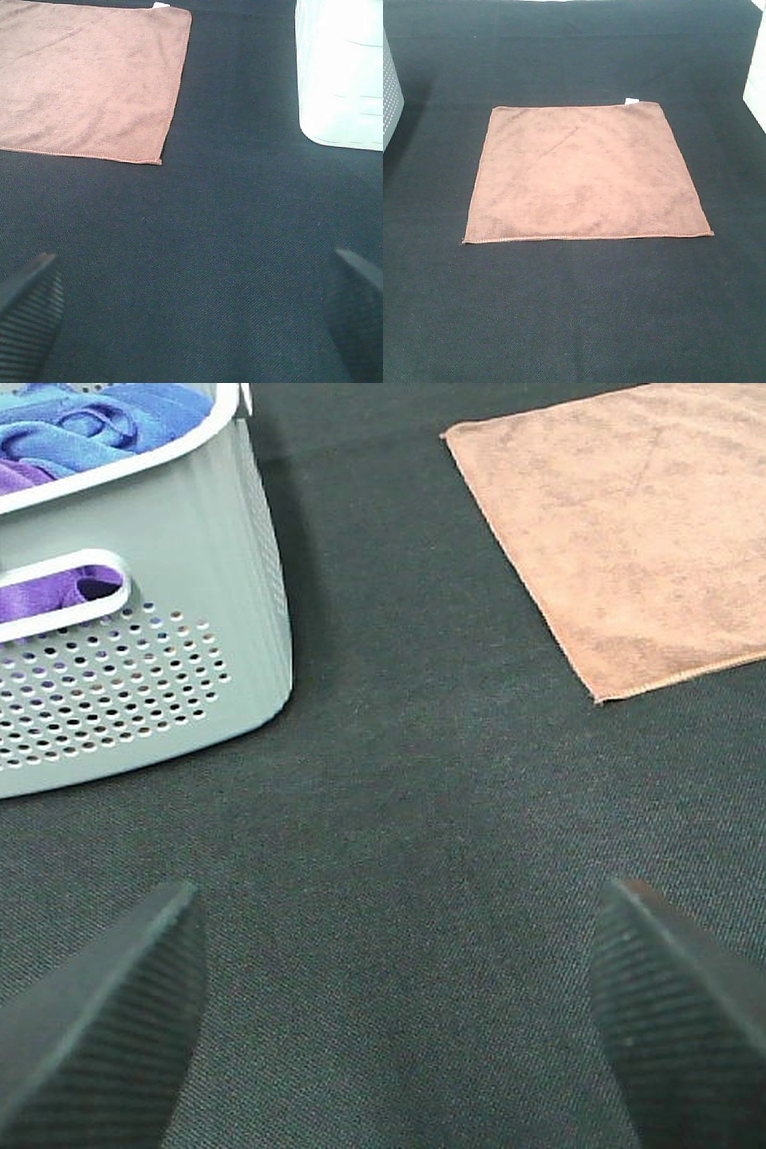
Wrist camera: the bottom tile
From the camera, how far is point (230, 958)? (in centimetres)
Point (230, 958) is at a depth of 32.6 centimetres.
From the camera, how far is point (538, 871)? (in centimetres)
Point (538, 871) is at a depth of 33.6 centimetres.
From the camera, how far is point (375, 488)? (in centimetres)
Point (375, 488) is at a depth of 49.4 centimetres.
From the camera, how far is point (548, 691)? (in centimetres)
Point (548, 691) is at a depth of 39.1 centimetres.
